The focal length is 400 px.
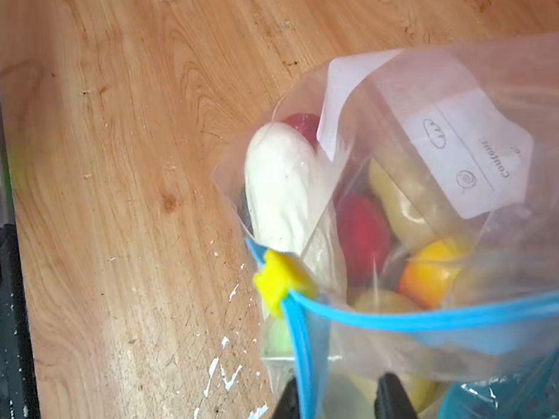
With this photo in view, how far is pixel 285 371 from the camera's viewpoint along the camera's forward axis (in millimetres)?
294

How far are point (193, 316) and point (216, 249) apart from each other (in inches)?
1.86

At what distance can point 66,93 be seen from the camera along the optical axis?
0.398 m

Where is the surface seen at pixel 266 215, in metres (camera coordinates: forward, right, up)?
(0.230, -0.005, -0.002)

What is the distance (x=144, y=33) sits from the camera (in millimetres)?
410

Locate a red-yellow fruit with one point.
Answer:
[430,274]

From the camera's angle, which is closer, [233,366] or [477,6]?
[233,366]

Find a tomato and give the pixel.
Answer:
(362, 234)

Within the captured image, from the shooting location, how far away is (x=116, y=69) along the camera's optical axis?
1.311ft

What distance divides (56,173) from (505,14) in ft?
1.439

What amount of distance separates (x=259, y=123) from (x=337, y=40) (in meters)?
0.113

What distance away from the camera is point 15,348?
0.332m

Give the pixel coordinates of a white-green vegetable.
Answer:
[284,187]

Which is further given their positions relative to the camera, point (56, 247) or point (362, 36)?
point (362, 36)

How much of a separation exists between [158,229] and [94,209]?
2.23 inches

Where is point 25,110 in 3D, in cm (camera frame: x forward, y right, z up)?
(39.7, -22.5, 8.6)

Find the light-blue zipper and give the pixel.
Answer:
[433, 317]

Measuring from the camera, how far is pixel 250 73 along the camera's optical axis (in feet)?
1.241

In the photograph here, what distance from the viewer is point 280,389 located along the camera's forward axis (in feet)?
0.949

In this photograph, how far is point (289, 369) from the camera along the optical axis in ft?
0.969

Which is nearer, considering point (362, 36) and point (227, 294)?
point (227, 294)
